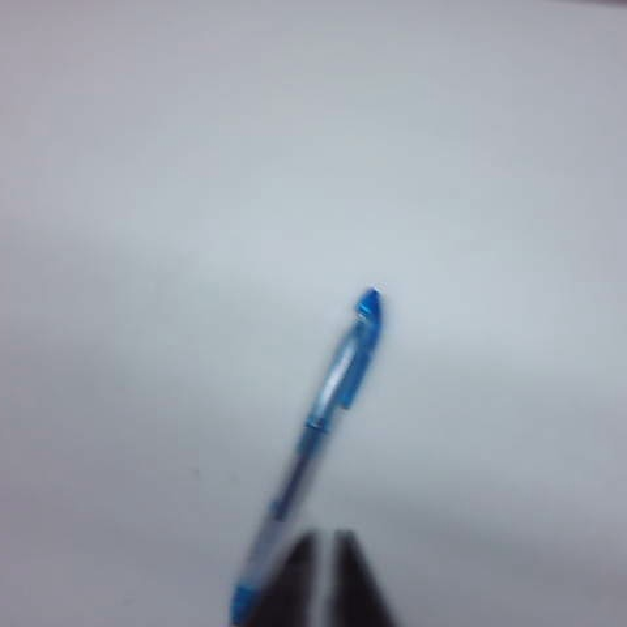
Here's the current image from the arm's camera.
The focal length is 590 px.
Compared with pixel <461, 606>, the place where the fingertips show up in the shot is higher.
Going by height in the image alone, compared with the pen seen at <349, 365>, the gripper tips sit lower.
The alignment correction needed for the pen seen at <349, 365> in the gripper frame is 0.5 cm left and 7.9 cm down.
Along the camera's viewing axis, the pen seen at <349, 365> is 26.8 cm out.
